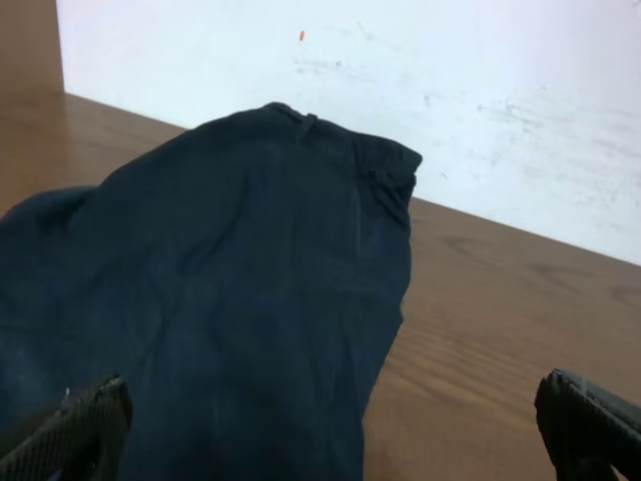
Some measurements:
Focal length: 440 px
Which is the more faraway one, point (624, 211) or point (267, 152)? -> Point (624, 211)
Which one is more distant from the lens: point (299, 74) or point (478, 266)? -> Point (299, 74)
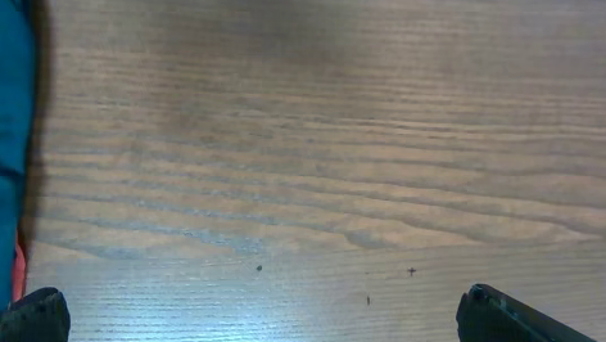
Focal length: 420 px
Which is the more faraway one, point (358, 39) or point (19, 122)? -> Point (358, 39)
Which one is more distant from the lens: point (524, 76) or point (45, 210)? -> Point (524, 76)
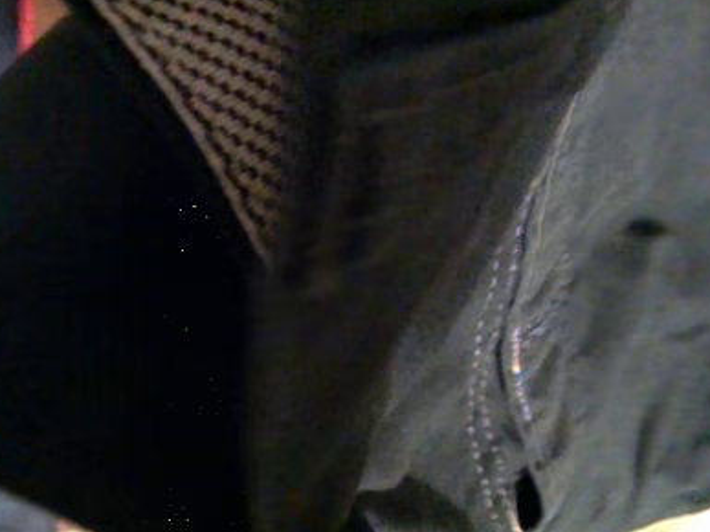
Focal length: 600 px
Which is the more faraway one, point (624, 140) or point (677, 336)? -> Point (677, 336)
